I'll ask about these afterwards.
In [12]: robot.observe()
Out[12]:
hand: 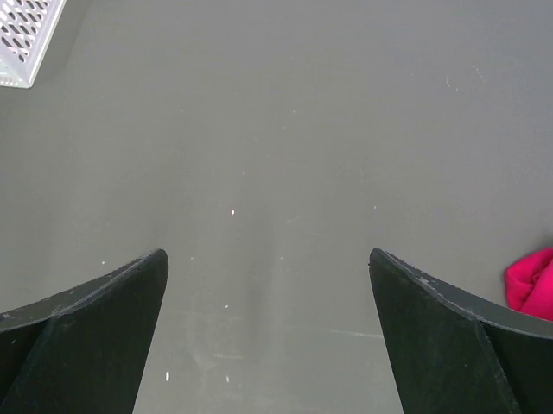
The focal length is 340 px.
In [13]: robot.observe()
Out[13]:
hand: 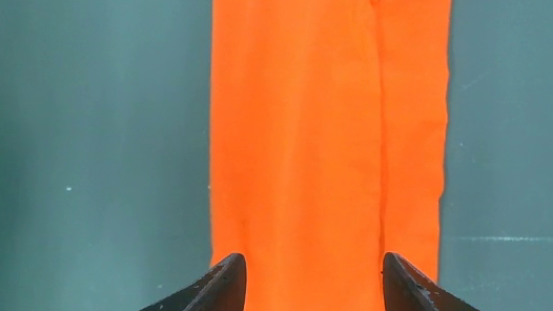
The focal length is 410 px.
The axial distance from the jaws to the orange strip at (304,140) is 16.3 cm.
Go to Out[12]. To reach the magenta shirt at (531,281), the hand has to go right.
